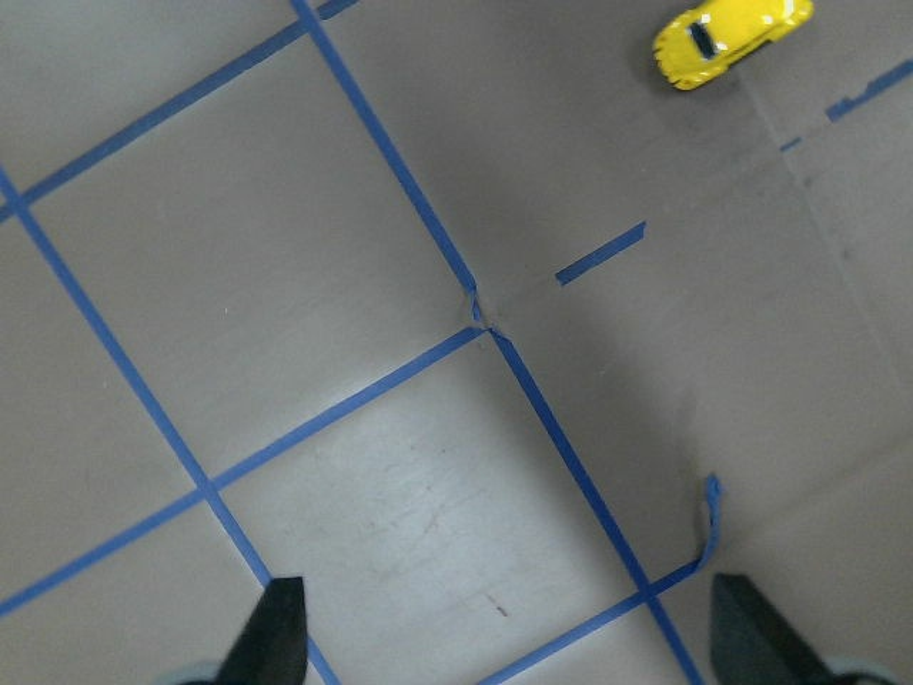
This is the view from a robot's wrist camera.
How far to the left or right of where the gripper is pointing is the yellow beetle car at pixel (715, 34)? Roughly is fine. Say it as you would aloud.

Right by fifteen centimetres.

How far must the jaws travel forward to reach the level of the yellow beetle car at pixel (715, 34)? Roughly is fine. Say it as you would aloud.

Twenty-nine centimetres.

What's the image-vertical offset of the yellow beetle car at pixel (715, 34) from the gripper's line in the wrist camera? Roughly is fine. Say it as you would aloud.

Up by twenty-three centimetres.

